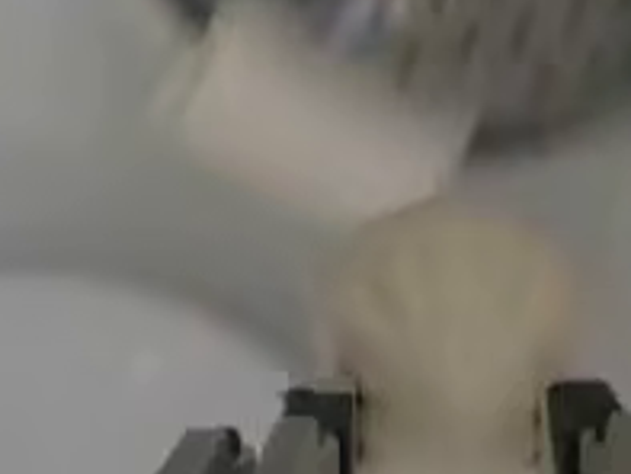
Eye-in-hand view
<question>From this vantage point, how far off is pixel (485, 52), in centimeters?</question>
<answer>38.5 centimeters</answer>
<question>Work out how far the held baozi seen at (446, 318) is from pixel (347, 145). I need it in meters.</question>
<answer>0.088 meters</answer>
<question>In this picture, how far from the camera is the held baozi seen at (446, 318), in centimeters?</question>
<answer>24.0 centimeters</answer>
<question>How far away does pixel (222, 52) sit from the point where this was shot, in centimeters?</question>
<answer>30.3 centimeters</answer>
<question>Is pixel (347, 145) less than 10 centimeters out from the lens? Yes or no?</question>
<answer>No</answer>
